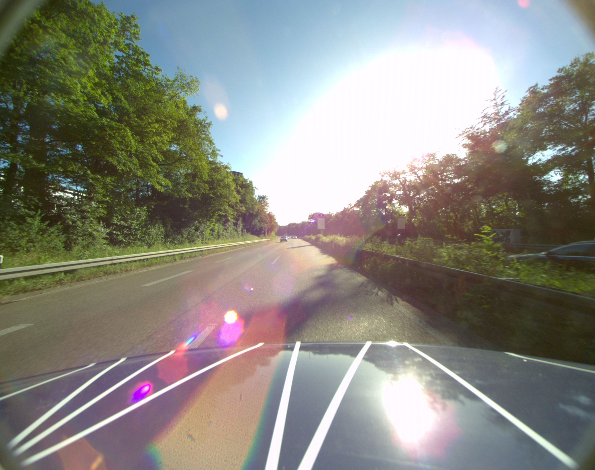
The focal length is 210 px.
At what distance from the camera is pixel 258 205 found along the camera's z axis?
1777 inches

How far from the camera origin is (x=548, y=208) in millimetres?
18218

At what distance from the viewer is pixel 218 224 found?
31.9m

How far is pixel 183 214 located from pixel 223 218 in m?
12.8

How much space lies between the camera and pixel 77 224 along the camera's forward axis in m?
11.3

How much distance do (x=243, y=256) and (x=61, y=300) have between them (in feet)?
38.6

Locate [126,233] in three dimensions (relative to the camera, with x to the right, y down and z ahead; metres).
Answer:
(-12.36, -0.27, 14.98)

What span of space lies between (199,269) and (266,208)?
176 ft

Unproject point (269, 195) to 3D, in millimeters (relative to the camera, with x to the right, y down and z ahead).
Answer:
(-9217, -13052, 65637)

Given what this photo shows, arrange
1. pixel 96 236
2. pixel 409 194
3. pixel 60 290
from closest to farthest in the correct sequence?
pixel 60 290
pixel 96 236
pixel 409 194

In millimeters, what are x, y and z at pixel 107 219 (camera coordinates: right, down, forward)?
(-12528, -1200, 13658)

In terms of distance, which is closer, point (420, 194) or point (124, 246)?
point (124, 246)

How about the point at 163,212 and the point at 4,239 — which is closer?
the point at 4,239

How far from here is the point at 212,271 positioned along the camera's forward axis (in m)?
10.2

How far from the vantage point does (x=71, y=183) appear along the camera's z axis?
1413 centimetres

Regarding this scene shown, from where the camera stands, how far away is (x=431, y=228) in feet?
105

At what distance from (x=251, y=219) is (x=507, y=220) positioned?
4853 centimetres

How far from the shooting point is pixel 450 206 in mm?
24308

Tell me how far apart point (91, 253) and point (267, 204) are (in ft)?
171

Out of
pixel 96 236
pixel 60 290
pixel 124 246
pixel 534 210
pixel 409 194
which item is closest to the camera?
pixel 60 290

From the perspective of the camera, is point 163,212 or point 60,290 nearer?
point 60,290

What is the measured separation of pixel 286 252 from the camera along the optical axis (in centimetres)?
2057

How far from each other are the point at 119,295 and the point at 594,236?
2640cm
